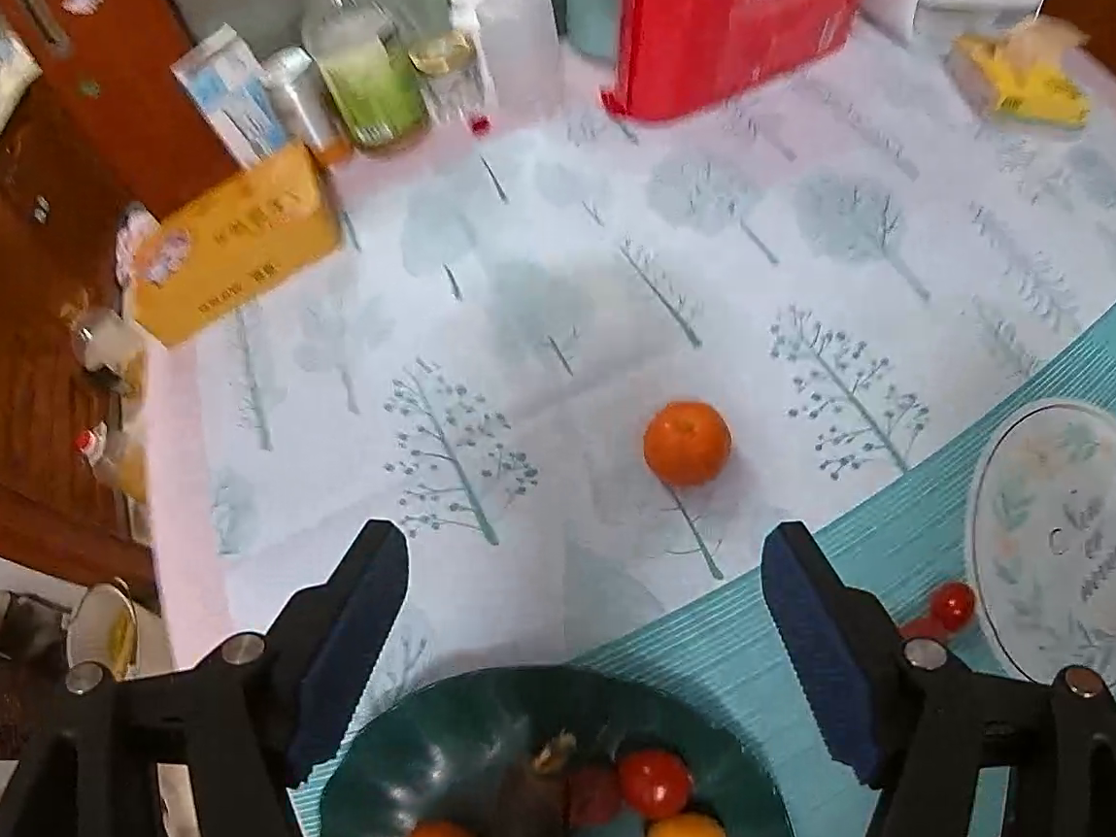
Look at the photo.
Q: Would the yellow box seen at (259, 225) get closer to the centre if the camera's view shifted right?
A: no
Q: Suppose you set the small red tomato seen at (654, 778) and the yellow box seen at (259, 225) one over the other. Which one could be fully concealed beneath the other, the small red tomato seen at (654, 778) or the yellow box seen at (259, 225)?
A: the small red tomato
